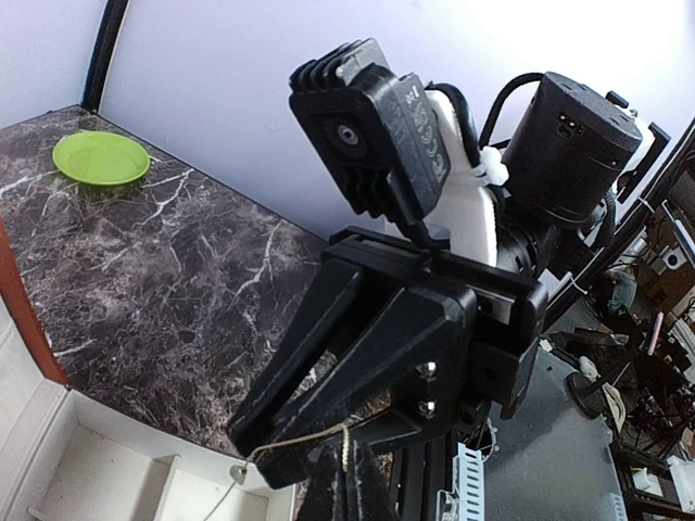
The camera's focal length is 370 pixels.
Question: Tell me which of the spot at pixel [235, 375] and the spot at pixel [209, 183] is more distant from the lens.
Answer: The spot at pixel [209, 183].

Question: I'd like to know which is nearer the camera: the spot at pixel [637, 457] or the spot at pixel [614, 503].
Answer: The spot at pixel [614, 503].

Question: What is the direct line distance between the spot at pixel [474, 59] and the spot at pixel [235, 375]?
Answer: 20.8 in.

